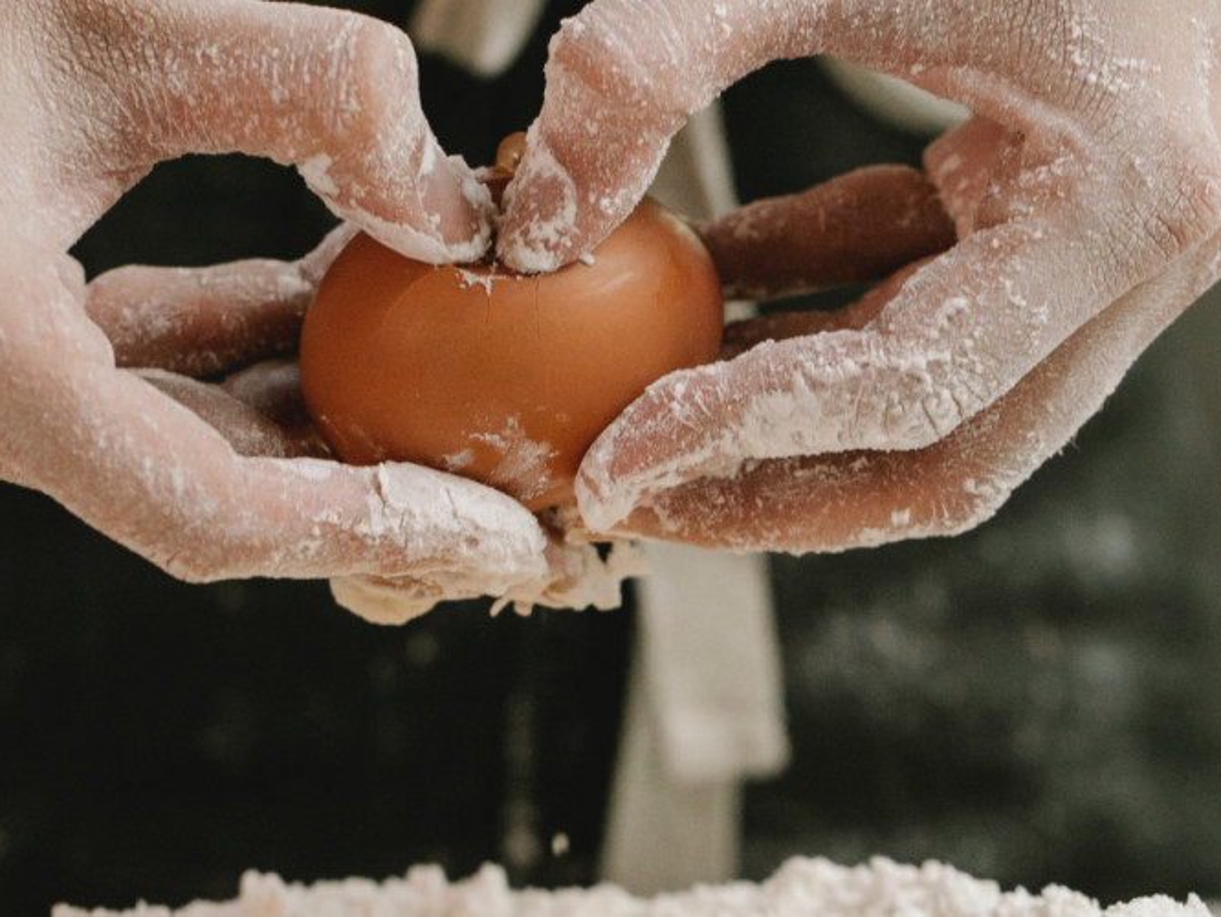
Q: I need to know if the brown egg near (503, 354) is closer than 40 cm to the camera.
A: Yep
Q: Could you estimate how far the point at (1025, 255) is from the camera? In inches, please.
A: Somewhere near 8.0 in.
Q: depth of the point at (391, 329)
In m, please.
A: About 0.214 m.
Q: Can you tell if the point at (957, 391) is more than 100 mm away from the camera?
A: Yep
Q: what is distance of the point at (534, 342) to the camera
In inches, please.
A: Depth: 8.4 in.
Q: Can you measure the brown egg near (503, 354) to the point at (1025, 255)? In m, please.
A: Roughly 0.067 m.
